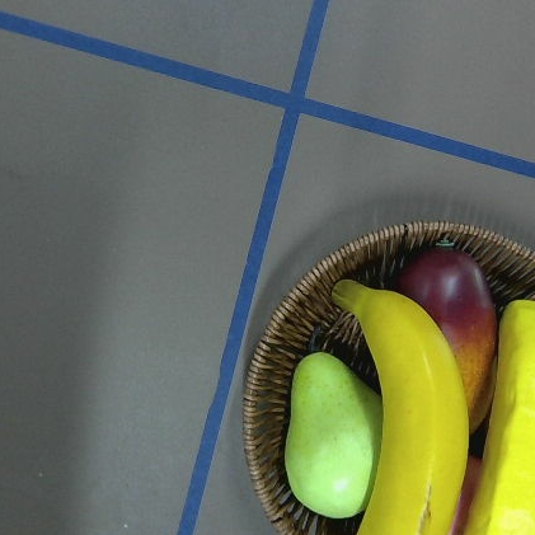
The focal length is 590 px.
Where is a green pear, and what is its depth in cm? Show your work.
Pixel: (334, 427)
Opposite edges: (325, 515), (341, 362)
Apparent span = sqrt((341 - 325)**2 + (515 - 362)**2) = 154 px
Actual span ~ 8.6 cm
Distance = focal length * actual span / apparent span = 590 * 8.6 / 154 = 32.9 cm
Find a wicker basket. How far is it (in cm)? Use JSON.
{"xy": [517, 272], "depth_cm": 37.3}
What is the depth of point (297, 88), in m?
0.384
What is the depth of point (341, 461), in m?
0.325
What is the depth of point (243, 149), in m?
0.382
